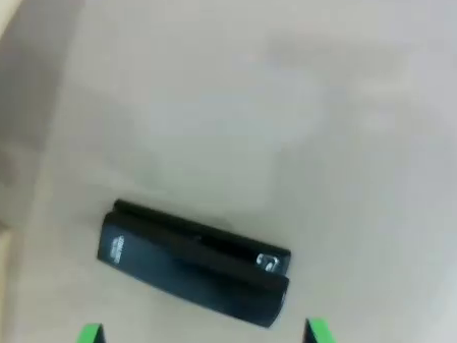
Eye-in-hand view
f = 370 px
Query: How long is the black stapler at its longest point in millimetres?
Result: Approx. 107mm.
